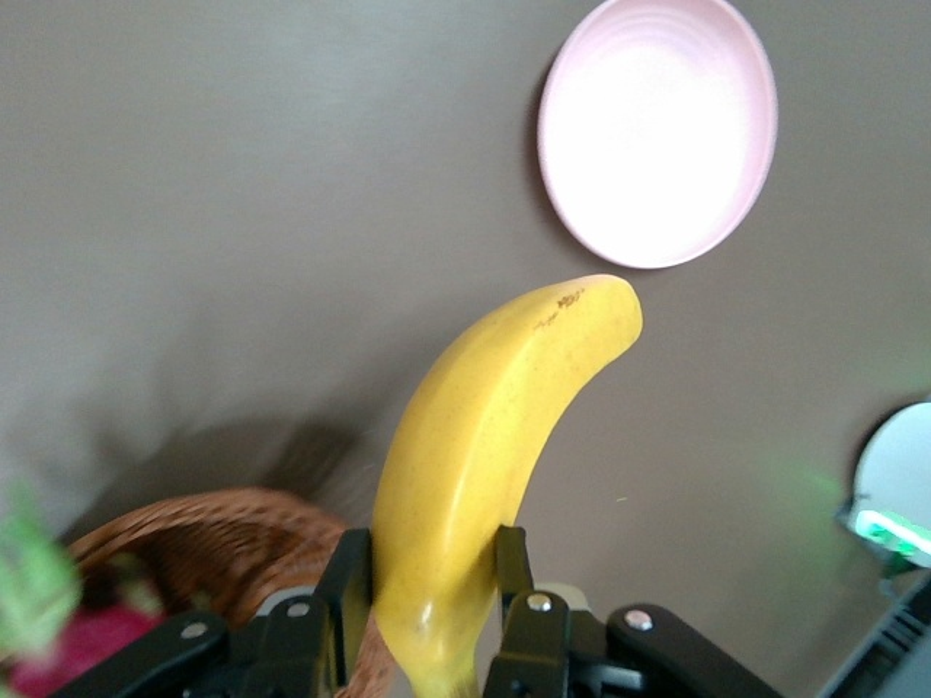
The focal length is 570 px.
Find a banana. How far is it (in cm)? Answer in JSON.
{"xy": [483, 413], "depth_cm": 14.8}
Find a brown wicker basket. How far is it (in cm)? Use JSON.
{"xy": [227, 546], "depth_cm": 39.8}
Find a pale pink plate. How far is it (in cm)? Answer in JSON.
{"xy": [658, 109], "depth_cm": 41.9}
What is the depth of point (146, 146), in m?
0.339
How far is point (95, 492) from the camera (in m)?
0.381
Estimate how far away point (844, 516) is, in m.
0.616
